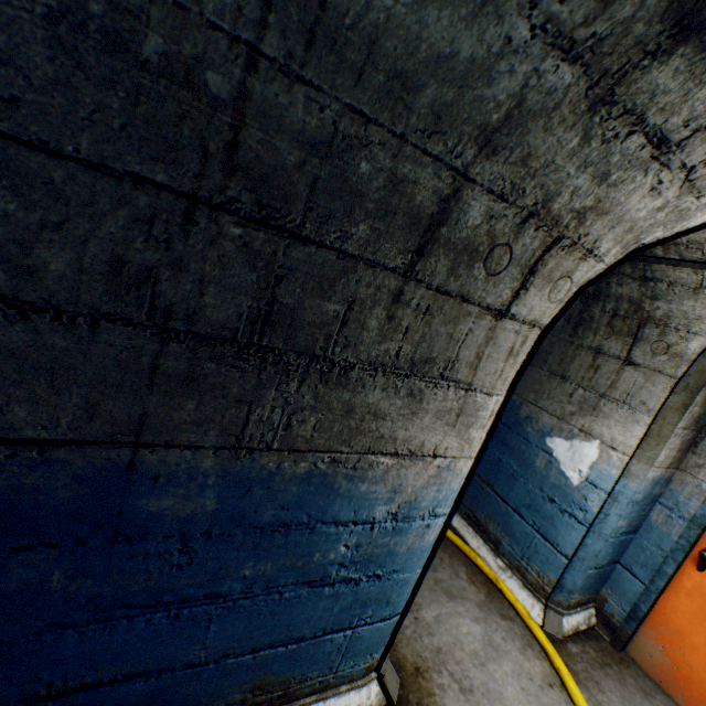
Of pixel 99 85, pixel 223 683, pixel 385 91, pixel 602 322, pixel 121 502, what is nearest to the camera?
pixel 99 85

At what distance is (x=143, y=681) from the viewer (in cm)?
130

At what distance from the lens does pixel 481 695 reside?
225 centimetres

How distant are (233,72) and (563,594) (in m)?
3.93

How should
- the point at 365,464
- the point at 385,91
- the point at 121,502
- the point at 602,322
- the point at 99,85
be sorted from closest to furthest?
the point at 99,85, the point at 385,91, the point at 121,502, the point at 365,464, the point at 602,322

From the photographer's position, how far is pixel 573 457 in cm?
301

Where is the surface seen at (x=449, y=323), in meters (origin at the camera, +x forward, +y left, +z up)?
(1.29, -0.35, 0.11)

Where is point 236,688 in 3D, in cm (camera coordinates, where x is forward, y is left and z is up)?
(153, 51, -146)

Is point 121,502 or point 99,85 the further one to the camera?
point 121,502

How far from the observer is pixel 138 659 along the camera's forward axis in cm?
125

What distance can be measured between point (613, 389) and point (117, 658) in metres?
3.41

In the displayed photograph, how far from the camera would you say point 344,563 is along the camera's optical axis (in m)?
1.54

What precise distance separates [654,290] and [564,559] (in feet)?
7.35

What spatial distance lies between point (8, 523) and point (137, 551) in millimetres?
337

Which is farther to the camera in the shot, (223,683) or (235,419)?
(223,683)

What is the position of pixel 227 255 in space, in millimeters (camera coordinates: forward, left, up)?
(896, 318, 248)

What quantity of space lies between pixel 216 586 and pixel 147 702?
22.1 inches

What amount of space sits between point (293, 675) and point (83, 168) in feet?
7.06

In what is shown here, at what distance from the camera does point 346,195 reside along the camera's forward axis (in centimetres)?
93

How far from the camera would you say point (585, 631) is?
3061mm

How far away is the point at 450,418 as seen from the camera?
58.7 inches

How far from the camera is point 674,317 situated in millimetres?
2484
